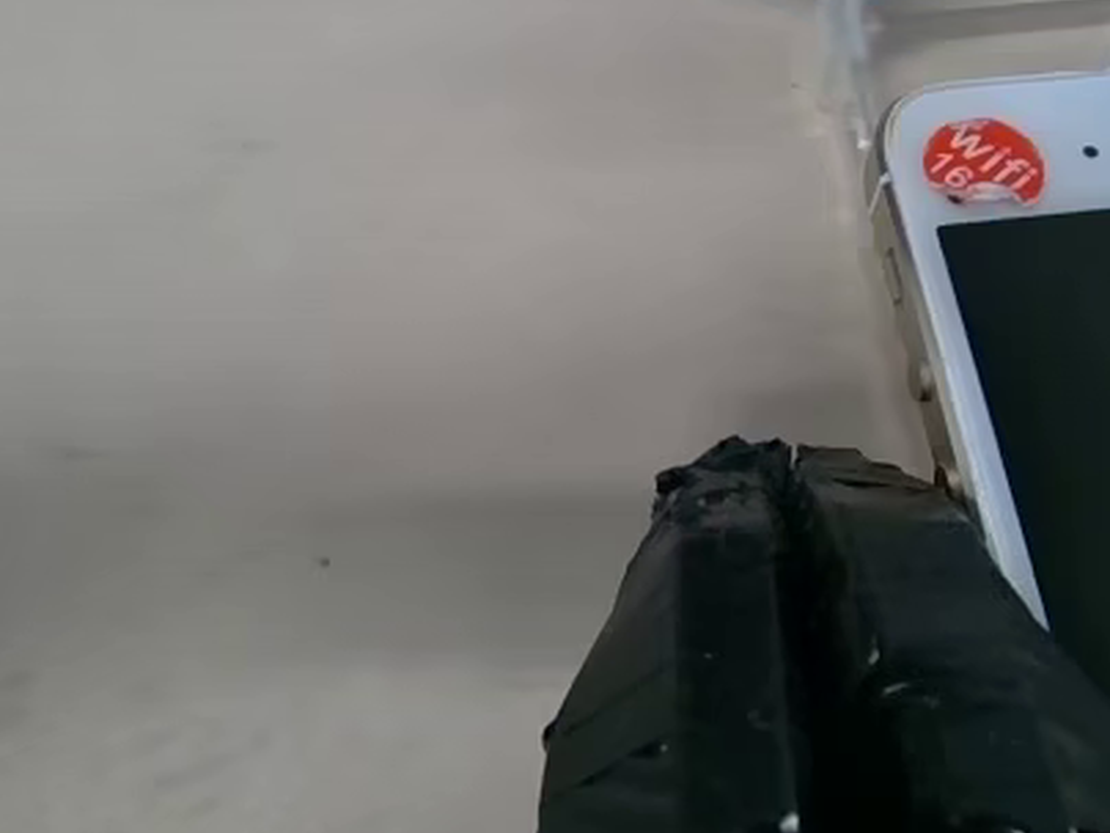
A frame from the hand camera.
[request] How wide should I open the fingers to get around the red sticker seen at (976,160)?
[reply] 1.2 centimetres
